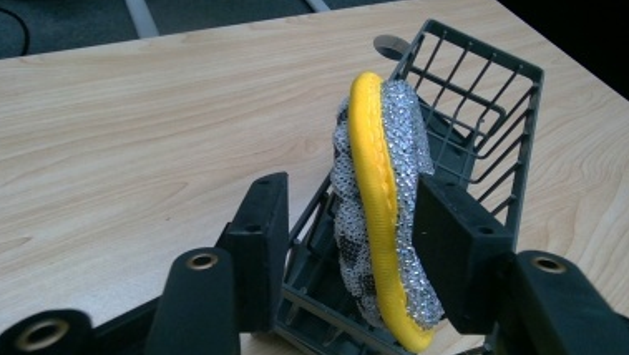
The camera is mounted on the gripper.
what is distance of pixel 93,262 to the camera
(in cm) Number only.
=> 22.1
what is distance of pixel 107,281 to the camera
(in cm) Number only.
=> 21.6
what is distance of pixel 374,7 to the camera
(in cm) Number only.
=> 46.4
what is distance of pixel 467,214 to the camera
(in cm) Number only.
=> 7.7
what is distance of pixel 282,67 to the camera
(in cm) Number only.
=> 36.2
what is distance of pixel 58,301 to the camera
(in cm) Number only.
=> 20.5
